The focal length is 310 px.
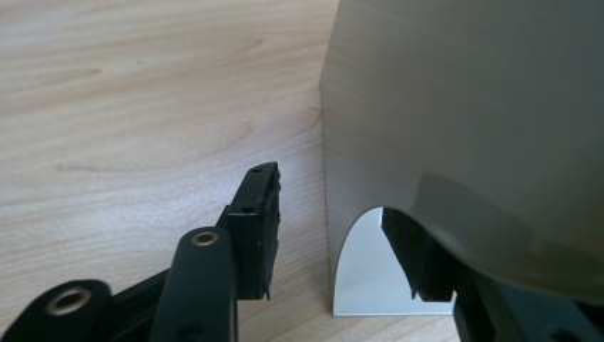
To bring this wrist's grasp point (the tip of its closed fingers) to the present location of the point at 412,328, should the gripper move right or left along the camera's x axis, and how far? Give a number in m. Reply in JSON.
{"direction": "right", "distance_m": 0.041}

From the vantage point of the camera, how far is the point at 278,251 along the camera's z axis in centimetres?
14.9

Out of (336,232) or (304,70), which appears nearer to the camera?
(336,232)

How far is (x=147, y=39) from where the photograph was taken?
7.53 inches

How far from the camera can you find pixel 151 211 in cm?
14.8

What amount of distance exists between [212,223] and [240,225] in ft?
0.263

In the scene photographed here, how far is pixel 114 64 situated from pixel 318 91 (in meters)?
0.122

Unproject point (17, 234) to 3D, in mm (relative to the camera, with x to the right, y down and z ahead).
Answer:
(-127, 28, 137)

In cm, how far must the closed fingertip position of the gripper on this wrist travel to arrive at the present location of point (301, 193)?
5.0

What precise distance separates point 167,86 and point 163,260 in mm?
99

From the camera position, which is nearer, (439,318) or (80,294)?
(80,294)

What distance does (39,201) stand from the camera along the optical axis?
0.471 feet

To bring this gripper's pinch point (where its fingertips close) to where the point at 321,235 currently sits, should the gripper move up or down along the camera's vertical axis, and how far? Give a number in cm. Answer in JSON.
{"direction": "down", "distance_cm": 2.5}

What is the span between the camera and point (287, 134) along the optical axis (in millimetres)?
176

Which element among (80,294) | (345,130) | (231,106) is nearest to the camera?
(80,294)

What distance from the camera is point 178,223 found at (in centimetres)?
14.8

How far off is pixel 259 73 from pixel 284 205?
87 millimetres

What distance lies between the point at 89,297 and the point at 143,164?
0.369 ft

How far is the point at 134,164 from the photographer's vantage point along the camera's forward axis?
0.515ft

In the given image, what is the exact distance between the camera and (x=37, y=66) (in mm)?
173

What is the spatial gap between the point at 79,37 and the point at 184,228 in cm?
13.9

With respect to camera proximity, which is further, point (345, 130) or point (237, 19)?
point (237, 19)

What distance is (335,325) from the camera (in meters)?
0.139

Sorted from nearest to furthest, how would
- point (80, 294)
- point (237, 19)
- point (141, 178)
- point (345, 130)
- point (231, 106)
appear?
1. point (80, 294)
2. point (345, 130)
3. point (141, 178)
4. point (231, 106)
5. point (237, 19)

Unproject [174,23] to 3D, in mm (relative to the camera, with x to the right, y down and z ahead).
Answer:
(-83, -96, 199)

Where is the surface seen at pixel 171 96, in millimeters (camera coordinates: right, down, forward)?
(-75, -43, 176)

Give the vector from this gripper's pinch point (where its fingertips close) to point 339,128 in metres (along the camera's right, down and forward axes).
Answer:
(0.008, -0.027, 0.029)
